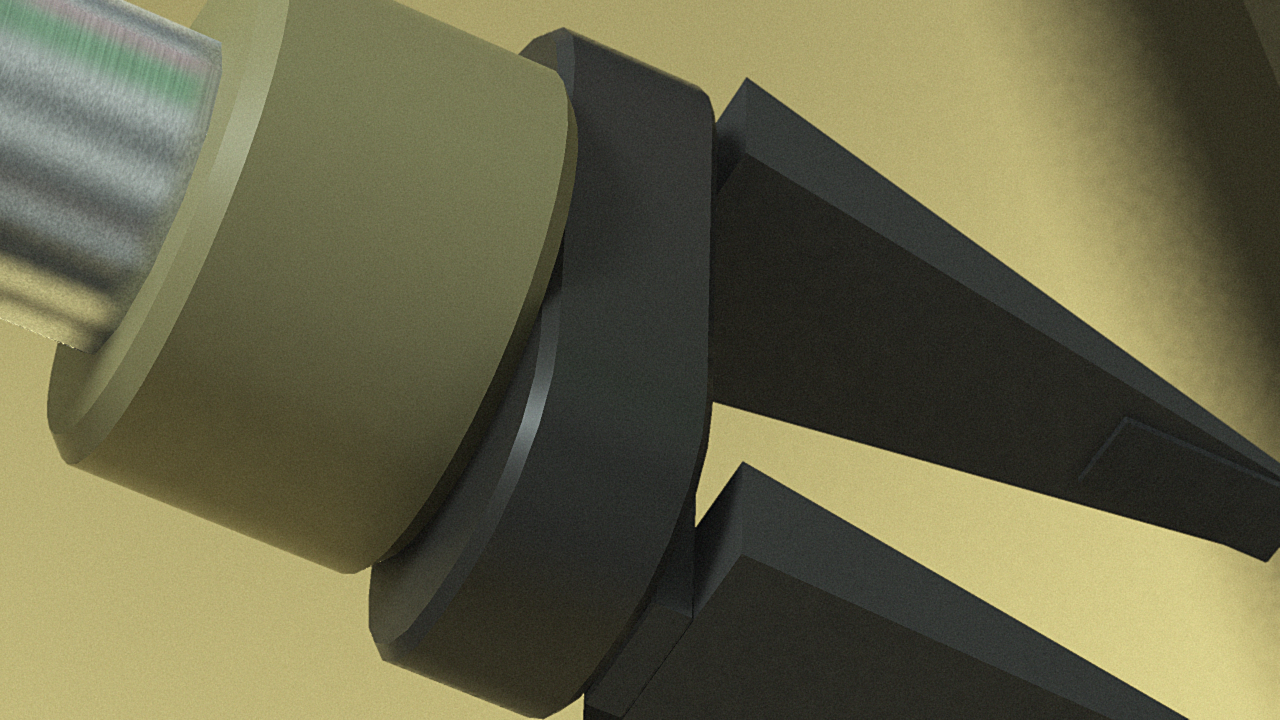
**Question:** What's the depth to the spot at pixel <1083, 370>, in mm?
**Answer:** 677

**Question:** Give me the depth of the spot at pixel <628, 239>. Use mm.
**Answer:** 616

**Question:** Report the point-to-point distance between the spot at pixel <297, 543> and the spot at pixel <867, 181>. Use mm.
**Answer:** 105

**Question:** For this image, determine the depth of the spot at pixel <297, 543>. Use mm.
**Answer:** 617

